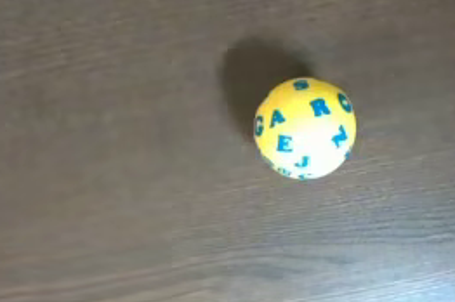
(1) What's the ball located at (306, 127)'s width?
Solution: 6.3 cm
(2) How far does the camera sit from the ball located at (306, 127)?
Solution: 34.2 cm
